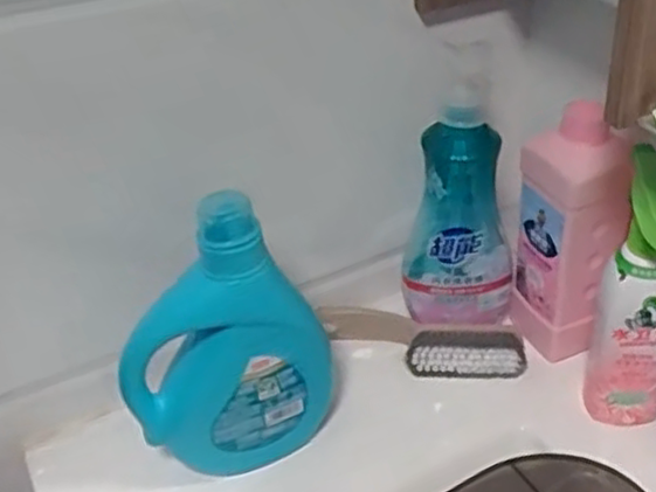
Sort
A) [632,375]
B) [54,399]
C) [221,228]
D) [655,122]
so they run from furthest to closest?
[54,399] → [632,375] → [221,228] → [655,122]

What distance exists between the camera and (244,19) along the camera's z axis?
63.4 cm

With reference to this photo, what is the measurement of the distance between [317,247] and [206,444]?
8.59 inches

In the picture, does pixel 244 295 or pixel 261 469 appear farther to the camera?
pixel 261 469

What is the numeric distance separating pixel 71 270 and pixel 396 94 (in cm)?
30.9

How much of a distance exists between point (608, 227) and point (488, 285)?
0.126m

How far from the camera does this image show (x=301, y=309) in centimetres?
59.9

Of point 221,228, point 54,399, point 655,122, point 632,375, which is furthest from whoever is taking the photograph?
point 54,399

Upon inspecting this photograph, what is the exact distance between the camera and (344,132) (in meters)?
0.748

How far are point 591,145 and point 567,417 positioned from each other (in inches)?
9.46

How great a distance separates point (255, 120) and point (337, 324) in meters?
0.205

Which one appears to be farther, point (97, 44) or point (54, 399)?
point (54, 399)

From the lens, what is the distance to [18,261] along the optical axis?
63.8 centimetres

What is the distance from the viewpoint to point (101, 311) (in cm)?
68.7

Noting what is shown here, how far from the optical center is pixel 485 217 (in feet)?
2.323

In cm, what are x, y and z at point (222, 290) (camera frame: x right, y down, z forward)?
(-7.0, 3.0, 57.3)

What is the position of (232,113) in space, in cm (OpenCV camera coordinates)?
(-8.0, -11.3, 70.3)

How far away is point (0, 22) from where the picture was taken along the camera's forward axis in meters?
0.555

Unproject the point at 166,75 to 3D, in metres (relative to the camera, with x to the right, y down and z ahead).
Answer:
(-0.123, -0.133, 0.647)

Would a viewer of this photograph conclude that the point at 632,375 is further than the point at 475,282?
No

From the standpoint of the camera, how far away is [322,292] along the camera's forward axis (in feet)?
2.612

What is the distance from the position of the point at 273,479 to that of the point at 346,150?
29.9cm

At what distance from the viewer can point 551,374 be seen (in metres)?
0.725
